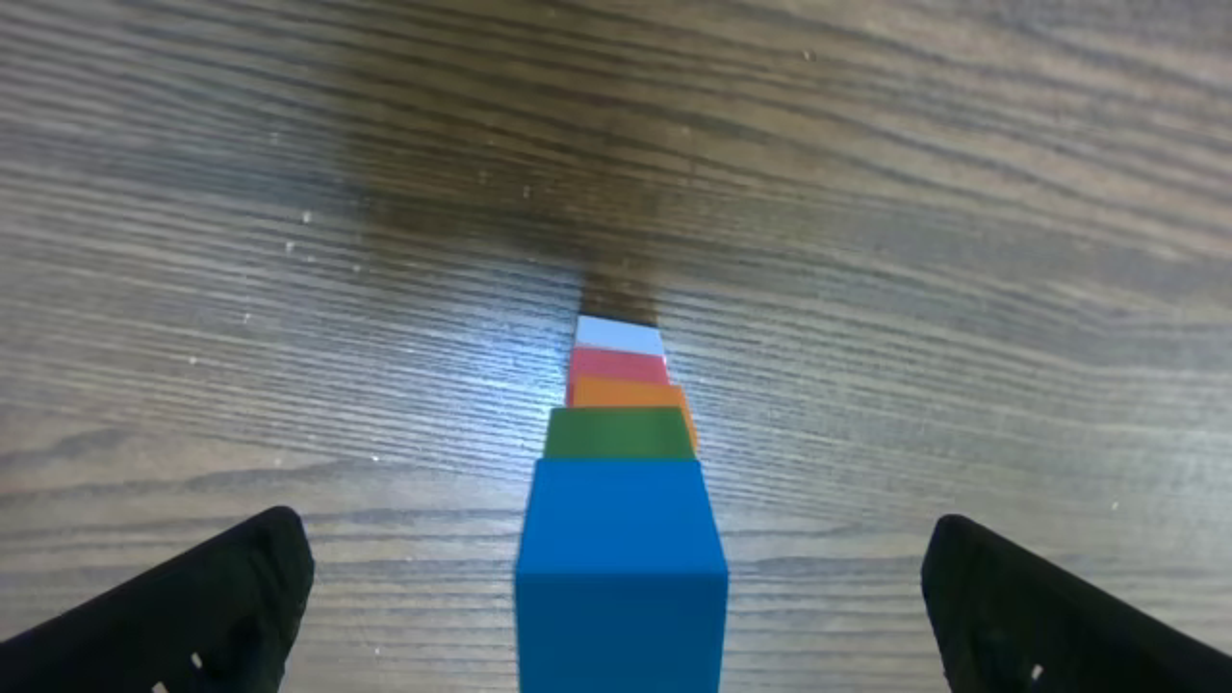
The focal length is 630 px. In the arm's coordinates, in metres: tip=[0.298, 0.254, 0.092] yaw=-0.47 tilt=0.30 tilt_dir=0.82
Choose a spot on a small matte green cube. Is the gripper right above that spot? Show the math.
Small matte green cube: at (591, 434)
Going straight down, the gripper lands at: (619, 539)
Error right in the image: about -0.005 m
Error up in the image: about 0.008 m
Image right, in the arm's axes = (cos(yaw), sin(yaw)) = (cos(-0.47), sin(-0.47)) = (0.892, -0.453)
Image up, in the arm's axes = (-sin(yaw), cos(yaw)) = (0.453, 0.892)
Move = error right * image right + error up * image up = -0.005 * (0.892, -0.453) + 0.008 * (0.453, 0.892) = (-0.001, 0.009) m
Target = tip + move = (0.298, 0.254) + (-0.001, 0.009) = (0.297, 0.263) m
Length of the move = sqrt((-0.001)^2 + 0.009^2) = 0.009 m
Lined up (within 0.02 m)? 0.009 < 0.02, so yes
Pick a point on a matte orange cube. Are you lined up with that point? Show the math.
Matte orange cube: at (597, 391)
Going straight down, the gripper lands at: (619, 539)
Error right in the image: about -0.004 m
Error up in the image: about 0.007 m
Image right, in the arm's axes = (cos(yaw), sin(yaw)) = (cos(-0.47), sin(-0.47)) = (0.892, -0.453)
Image up, in the arm's axes = (-sin(yaw), cos(yaw)) = (0.453, 0.892)
Move = error right * image right + error up * image up = -0.004 * (0.892, -0.453) + 0.007 * (0.453, 0.892) = (0.000, 0.008) m
Target = tip + move = (0.298, 0.254) + (0.000, 0.008) = (0.298, 0.262) m
Length of the move = sqrt(0.000^2 + 0.008^2) = 0.008 m
Lined up (within 0.02 m)? 0.008 < 0.02, so yes
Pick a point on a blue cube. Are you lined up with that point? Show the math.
Blue cube: at (622, 566)
Going straight down, the gripper lands at: (619, 539)
Error right in the image: about 0.000 m
Error up in the image: about 0.004 m
Image right, in the arm's axes = (cos(yaw), sin(yaw)) = (cos(-0.47), sin(-0.47)) = (0.892, -0.453)
Image up, in the arm's axes = (-sin(yaw), cos(yaw)) = (0.453, 0.892)
Move = error right * image right + error up * image up = 0.000 * (0.892, -0.453) + 0.004 * (0.453, 0.892) = (0.002, 0.004) m
Target = tip + move = (0.298, 0.254) + (0.002, 0.004) = (0.300, 0.258) m
Length of the move = sqrt(0.002^2 + 0.004^2) = 0.004 m
Lined up (within 0.02 m)? 0.004 < 0.02, so yes
